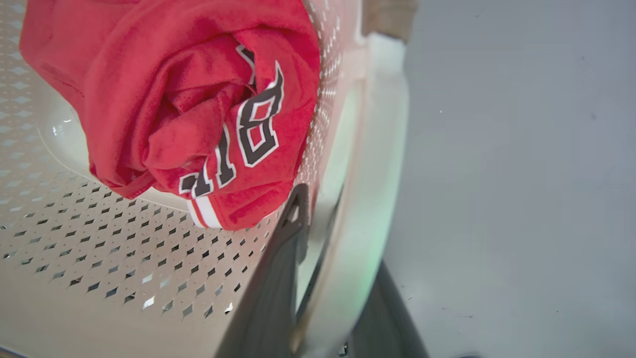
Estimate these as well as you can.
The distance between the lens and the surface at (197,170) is 16 cm.
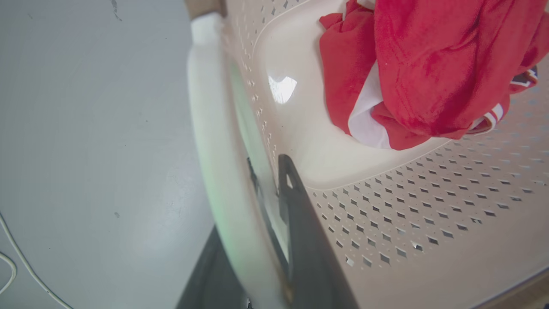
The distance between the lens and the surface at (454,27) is 17 cm.
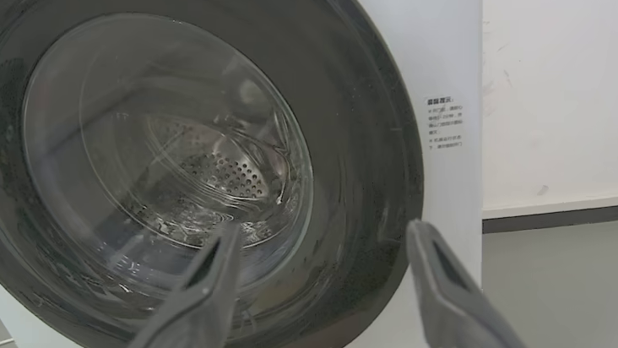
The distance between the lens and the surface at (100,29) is 40 cm.
